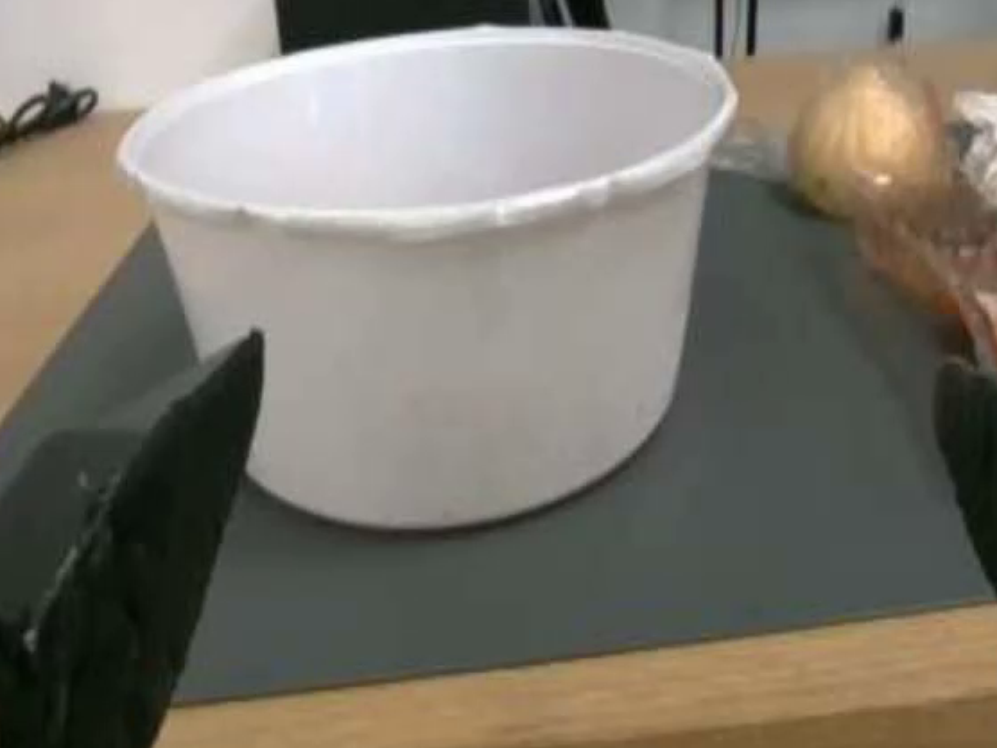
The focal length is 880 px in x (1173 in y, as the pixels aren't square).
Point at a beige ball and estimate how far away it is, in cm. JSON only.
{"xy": [866, 149], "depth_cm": 46.3}
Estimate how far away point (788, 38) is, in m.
2.968
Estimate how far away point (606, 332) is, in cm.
27.5
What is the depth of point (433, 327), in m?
0.249
